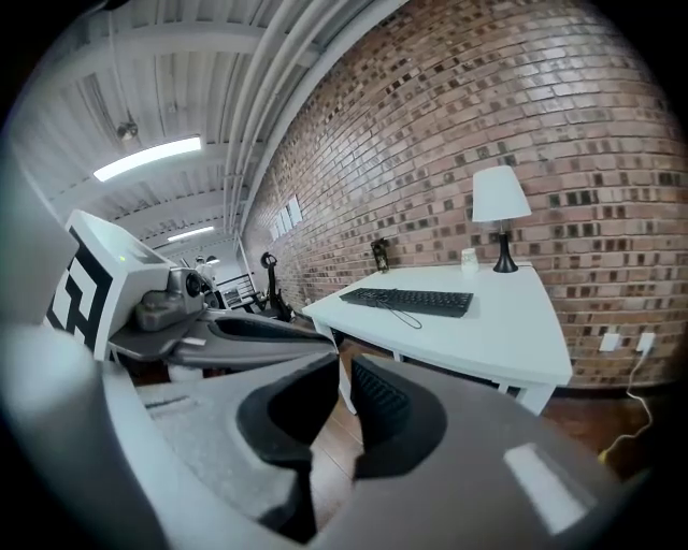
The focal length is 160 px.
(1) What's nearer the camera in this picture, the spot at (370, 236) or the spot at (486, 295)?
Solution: spot at (486, 295)
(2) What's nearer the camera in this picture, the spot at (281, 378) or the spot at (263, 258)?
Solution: spot at (281, 378)
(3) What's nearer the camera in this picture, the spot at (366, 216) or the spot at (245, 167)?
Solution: spot at (366, 216)
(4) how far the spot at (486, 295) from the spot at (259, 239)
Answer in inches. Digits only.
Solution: 148.5
